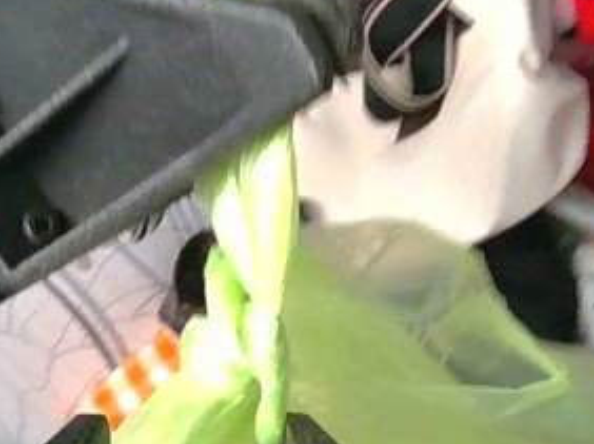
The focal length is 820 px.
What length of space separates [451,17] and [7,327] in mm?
462

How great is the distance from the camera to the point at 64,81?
14.5cm

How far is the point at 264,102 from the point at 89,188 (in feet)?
0.135

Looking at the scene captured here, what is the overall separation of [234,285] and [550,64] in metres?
0.535

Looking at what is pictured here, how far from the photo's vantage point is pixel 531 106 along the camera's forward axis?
595 millimetres

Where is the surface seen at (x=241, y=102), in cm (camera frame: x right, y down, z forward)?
(-0.9, -1.9, 13.3)

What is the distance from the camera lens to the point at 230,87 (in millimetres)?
132

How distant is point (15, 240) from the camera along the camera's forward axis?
0.154m

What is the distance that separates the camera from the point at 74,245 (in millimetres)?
155

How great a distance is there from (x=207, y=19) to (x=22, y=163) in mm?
51

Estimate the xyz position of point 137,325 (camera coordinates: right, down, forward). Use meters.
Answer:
(-0.158, 0.102, 0.795)

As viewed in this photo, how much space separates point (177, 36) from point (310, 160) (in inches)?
24.91

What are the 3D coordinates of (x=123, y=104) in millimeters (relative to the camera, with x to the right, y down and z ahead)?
(-30, -20, 142)

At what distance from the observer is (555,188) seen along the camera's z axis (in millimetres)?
612

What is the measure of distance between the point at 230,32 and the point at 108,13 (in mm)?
23

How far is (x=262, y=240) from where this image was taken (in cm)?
13.8

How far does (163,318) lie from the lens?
788mm

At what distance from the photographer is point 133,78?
13.9 cm
